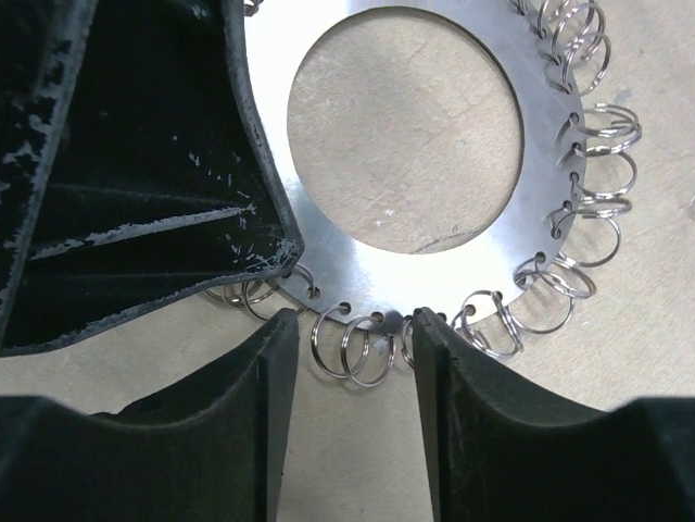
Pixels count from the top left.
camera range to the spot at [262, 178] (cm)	10
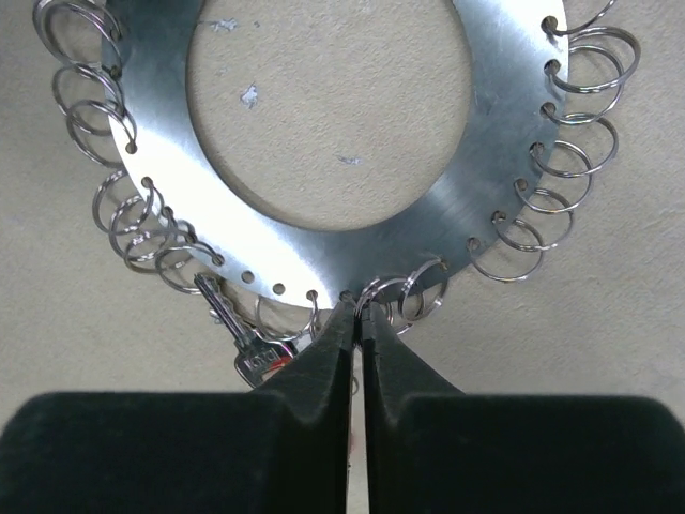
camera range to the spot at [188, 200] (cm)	16
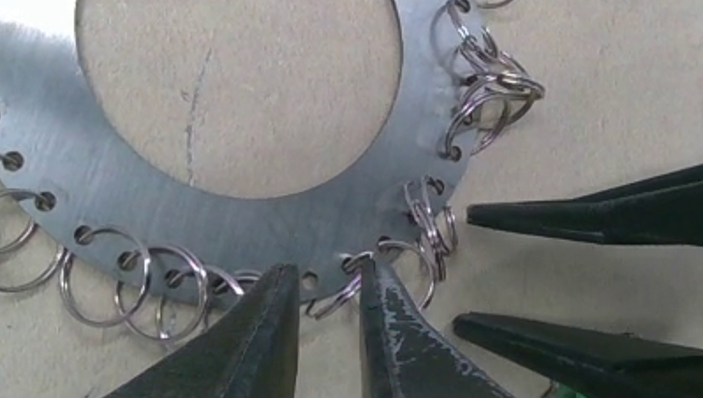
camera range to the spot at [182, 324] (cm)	18
